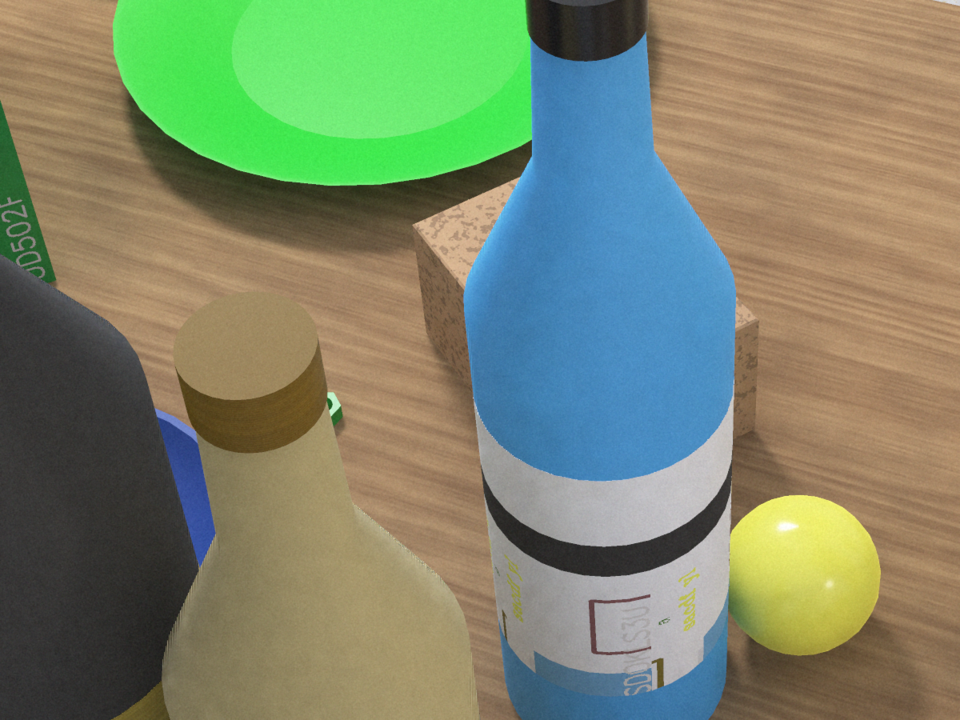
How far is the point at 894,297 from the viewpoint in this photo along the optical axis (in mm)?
853

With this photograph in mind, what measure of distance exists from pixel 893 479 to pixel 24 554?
0.384 meters

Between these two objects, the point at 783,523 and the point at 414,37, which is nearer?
the point at 783,523

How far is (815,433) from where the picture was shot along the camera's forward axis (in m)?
0.811

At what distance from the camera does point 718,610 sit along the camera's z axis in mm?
694

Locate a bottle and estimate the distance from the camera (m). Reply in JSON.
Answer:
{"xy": [603, 395], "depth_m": 0.585}

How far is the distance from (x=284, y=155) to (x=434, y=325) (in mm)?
118

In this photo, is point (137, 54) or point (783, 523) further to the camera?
point (137, 54)

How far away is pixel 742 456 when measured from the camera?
0.806 m

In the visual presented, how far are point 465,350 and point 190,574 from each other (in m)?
0.259

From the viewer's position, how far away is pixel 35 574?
0.513 meters

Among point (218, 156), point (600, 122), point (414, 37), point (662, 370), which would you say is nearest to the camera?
point (600, 122)

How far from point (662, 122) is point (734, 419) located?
0.581 ft

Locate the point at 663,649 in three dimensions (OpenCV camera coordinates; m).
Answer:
(0.057, 0.090, 0.680)

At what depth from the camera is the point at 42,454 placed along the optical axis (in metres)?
0.503

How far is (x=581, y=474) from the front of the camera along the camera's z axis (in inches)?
24.06

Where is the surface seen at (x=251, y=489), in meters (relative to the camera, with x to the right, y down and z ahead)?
(-0.048, 0.027, 0.463)

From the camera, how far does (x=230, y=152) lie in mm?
904
